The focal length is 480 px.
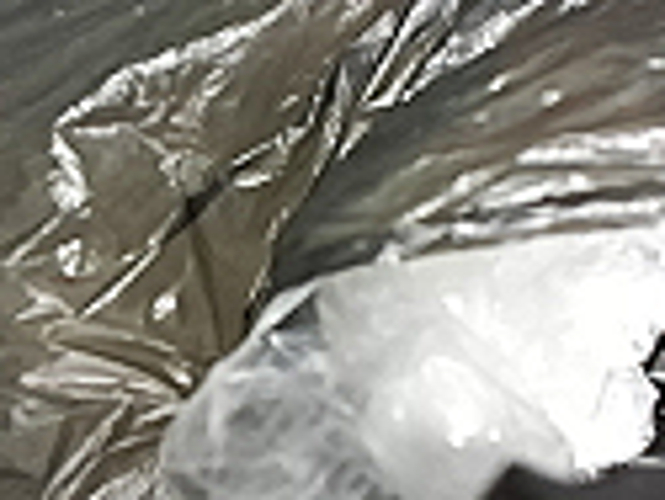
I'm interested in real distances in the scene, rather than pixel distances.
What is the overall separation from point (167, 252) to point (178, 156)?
27mm

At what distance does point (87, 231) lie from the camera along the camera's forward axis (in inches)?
5.37

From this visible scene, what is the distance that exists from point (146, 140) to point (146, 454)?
0.279 ft

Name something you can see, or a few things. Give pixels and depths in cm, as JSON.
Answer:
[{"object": "translucent trash bag", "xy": [135, 242], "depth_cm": 13.8}]

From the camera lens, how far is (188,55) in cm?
13.8

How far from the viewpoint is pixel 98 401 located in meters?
0.13

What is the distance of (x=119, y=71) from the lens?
13.5cm

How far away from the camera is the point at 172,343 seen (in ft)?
0.45

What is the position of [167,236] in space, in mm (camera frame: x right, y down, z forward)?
(-47, -4, 140)

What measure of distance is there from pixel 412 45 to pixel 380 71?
13 mm

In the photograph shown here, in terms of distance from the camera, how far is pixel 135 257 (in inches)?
5.45

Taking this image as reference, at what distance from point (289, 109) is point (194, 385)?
8.2cm

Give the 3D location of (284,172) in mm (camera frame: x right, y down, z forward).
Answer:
(-14, -22, 140)

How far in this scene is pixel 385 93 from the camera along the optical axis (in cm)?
14.7

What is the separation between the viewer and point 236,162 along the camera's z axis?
14.0 cm
